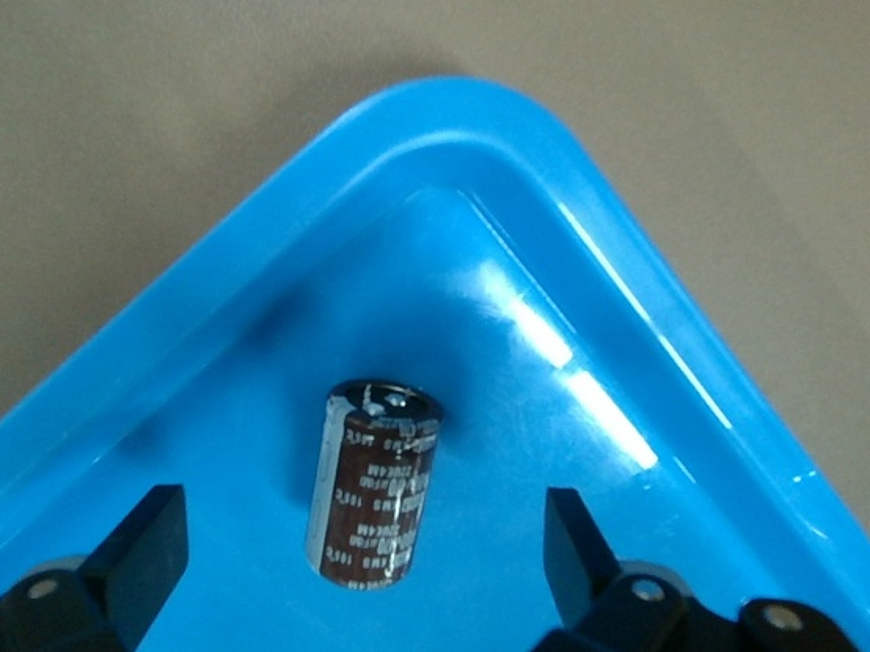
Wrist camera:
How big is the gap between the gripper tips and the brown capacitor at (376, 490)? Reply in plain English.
Straight-line range from the fingertips to the brown capacitor at (376, 490): 1.0 inches.
